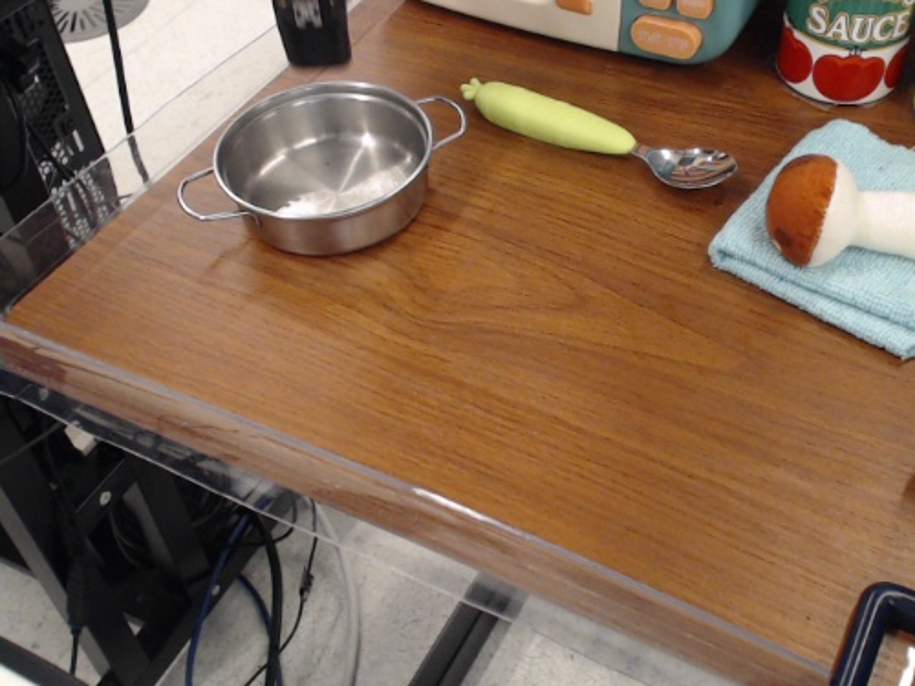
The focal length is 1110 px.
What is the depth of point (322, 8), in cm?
46.1
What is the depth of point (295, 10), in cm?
45.0
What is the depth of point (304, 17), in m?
0.45
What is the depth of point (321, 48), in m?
0.48
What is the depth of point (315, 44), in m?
0.48
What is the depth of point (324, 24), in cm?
47.7
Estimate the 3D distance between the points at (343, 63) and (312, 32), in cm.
1.8
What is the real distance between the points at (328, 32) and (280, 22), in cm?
2.3
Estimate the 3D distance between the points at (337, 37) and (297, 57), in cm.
2.1
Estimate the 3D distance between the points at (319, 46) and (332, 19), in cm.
2.3
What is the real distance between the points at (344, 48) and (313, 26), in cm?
1.6
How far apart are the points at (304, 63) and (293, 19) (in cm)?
3.0
